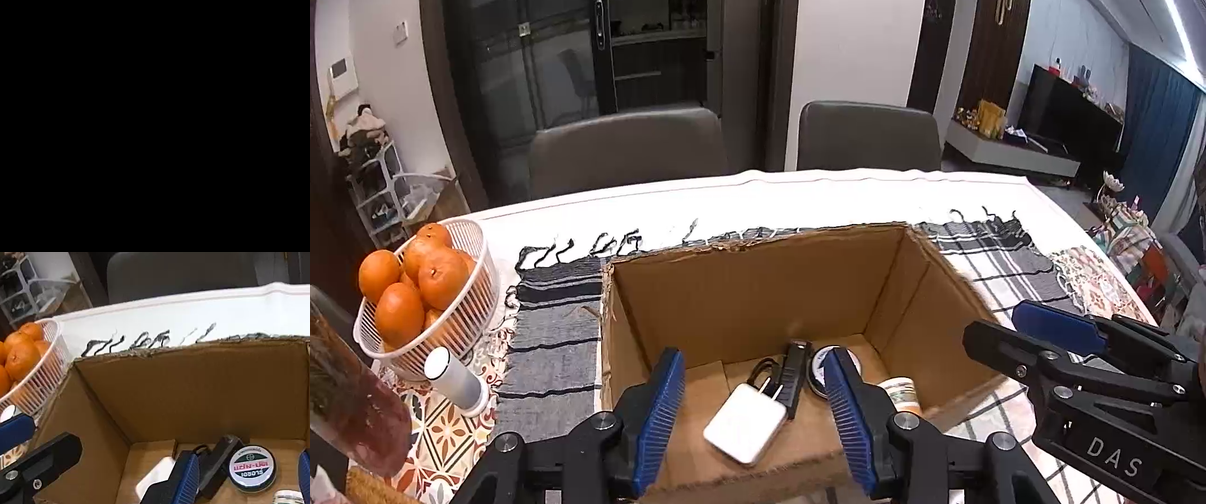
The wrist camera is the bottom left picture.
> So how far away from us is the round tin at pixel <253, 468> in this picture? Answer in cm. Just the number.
25.8
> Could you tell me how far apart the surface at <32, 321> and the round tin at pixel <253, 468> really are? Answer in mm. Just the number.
1786
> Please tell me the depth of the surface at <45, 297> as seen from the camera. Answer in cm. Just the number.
169.5
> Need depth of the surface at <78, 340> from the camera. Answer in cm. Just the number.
65.4
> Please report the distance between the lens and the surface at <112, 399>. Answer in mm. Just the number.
312
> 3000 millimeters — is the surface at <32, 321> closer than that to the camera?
Yes
